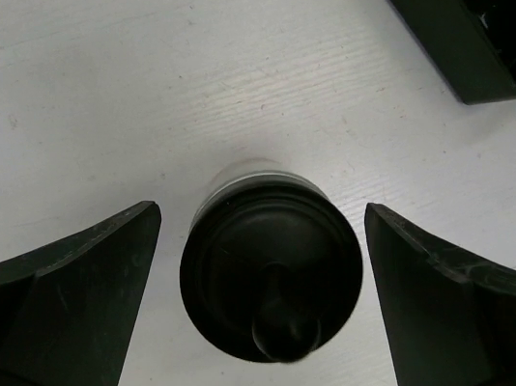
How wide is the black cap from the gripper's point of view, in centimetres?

6.1 cm

